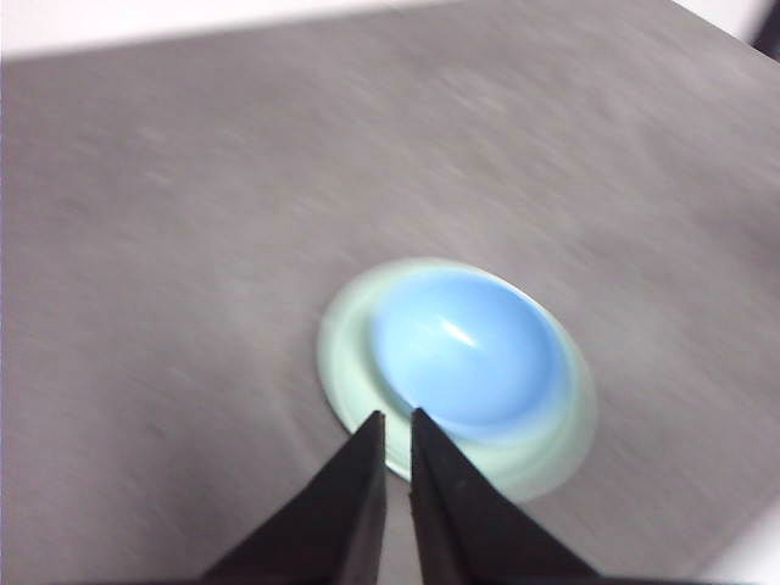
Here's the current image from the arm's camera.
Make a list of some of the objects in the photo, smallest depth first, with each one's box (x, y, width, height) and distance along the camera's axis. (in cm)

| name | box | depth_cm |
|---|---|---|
| light green plate | [318, 258, 279, 243] | 40.4 |
| blue bowl | [370, 268, 197, 171] | 45.6 |

